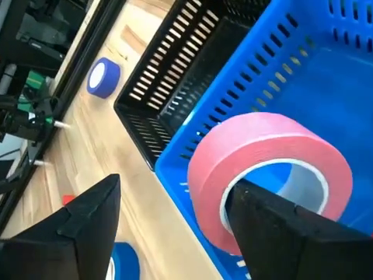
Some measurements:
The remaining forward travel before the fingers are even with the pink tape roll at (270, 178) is 6 centimeters.
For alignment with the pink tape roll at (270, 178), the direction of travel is right.
